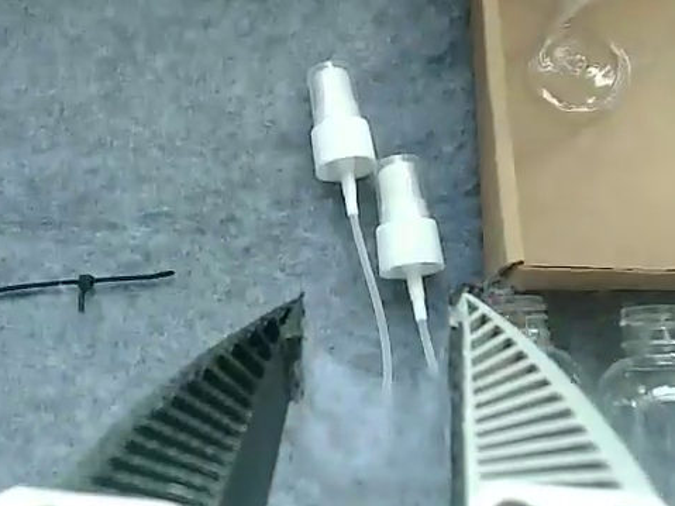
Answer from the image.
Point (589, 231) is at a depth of 22.6 centimeters.
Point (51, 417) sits 23.0 centimeters from the camera.
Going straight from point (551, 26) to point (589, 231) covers 8.2 centimeters.
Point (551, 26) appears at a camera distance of 24.5 centimeters.
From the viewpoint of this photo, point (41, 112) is 25.6 centimeters away.
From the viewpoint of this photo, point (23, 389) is 23.3 centimeters away.
